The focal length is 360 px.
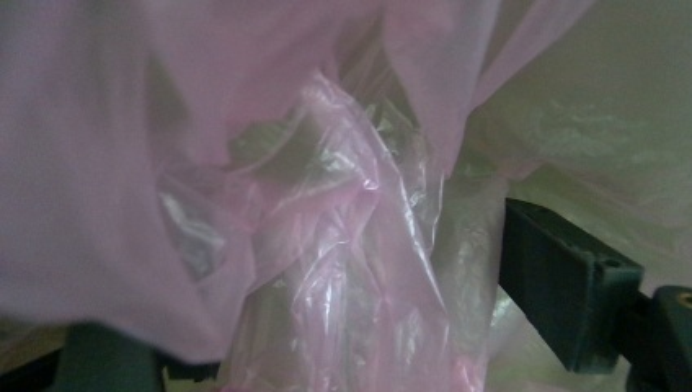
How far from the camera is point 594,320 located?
2.58 inches

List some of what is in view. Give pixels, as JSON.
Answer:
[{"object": "pink bag", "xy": [327, 203]}]
